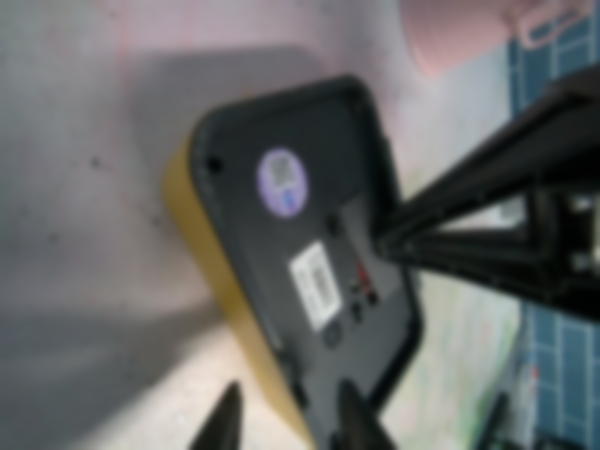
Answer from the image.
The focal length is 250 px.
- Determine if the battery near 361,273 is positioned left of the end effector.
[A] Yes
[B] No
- B
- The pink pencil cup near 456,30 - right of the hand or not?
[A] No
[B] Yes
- B
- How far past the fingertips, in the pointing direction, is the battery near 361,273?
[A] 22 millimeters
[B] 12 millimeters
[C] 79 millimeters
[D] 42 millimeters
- D
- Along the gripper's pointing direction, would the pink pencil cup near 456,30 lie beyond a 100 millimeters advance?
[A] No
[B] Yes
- B
